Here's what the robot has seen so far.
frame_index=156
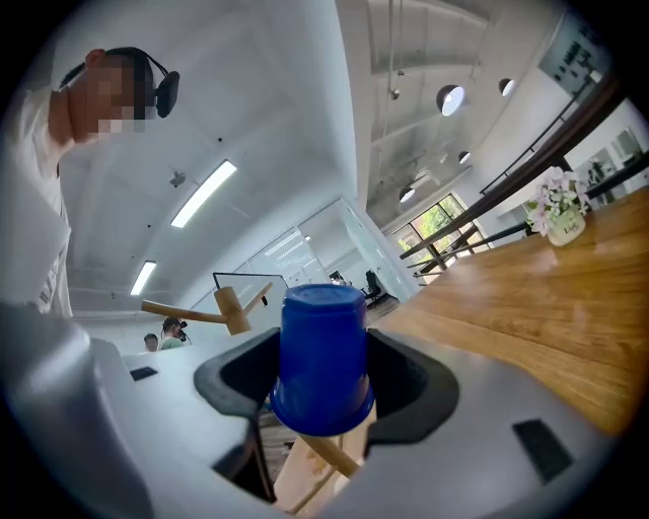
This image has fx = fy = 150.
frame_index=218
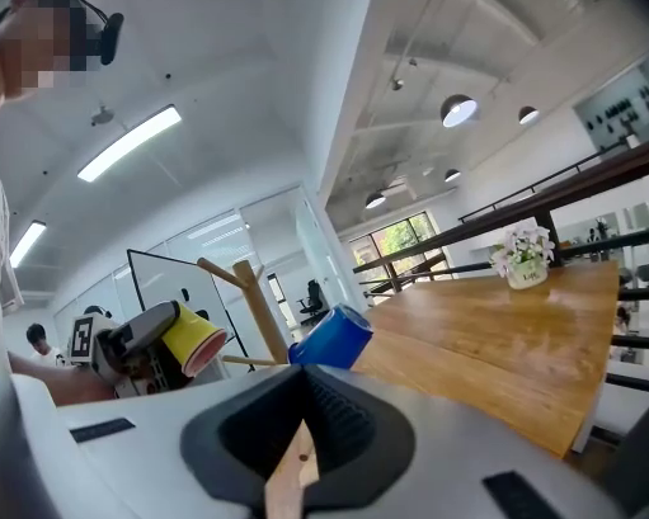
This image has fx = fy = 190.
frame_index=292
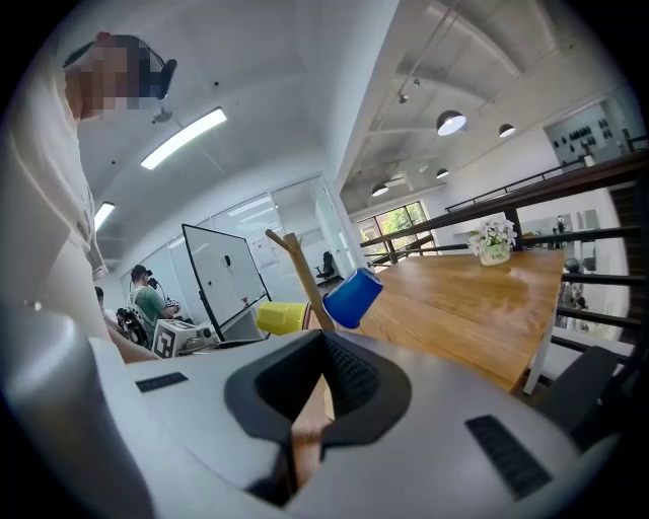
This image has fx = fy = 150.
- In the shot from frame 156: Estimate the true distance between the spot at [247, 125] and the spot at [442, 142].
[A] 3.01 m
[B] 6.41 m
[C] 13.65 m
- [B]
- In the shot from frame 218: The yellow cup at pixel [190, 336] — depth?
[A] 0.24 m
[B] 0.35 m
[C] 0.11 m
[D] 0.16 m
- [D]
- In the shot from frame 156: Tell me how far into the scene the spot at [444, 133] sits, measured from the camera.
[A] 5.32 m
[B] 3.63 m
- [B]
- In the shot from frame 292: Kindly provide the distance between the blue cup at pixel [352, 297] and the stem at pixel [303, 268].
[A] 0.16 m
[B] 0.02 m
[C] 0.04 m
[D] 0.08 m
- [D]
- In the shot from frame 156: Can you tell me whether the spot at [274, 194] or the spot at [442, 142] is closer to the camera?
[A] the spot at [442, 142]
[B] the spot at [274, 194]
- [B]
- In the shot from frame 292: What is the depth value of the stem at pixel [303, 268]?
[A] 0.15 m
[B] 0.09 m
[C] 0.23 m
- [C]
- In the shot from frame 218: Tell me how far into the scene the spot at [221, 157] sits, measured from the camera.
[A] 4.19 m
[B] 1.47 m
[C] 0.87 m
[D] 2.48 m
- [D]
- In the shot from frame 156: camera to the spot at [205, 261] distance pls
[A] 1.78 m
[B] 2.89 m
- [B]
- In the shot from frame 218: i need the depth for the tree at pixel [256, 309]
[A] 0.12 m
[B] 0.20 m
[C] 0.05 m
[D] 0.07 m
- [B]
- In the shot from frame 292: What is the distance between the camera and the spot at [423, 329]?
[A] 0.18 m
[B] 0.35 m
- [B]
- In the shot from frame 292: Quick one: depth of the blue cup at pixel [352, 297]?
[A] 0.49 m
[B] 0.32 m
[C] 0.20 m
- [C]
